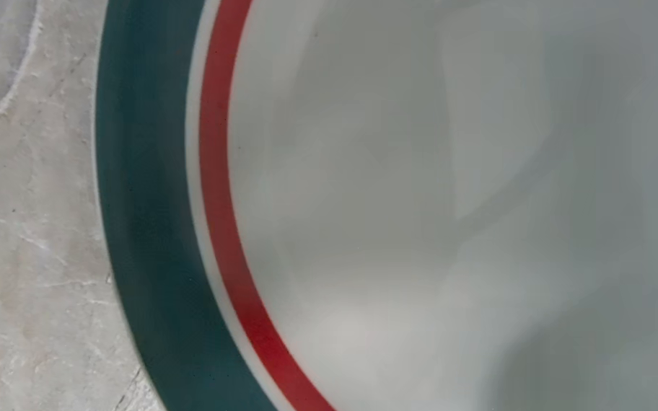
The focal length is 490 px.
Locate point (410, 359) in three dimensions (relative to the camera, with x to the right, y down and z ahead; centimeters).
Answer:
(1.7, 3.3, 11.7)

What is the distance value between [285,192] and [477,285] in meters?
0.045

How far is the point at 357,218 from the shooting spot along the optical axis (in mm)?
115

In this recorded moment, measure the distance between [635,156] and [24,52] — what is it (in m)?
0.145

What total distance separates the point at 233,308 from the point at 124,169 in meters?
0.039

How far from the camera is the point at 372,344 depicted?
116 millimetres

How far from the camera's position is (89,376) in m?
0.126

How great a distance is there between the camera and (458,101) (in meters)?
0.112

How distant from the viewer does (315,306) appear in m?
0.115

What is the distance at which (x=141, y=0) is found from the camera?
9.7 centimetres

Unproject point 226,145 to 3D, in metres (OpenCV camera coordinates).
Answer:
(-0.024, -0.013, 0.110)

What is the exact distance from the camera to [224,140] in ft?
0.360

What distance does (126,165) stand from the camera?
0.101 m

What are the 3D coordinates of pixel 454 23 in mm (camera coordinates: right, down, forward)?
(25, -36, 110)

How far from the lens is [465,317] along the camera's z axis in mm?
116

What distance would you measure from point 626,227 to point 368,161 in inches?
2.00

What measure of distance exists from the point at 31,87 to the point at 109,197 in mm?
49
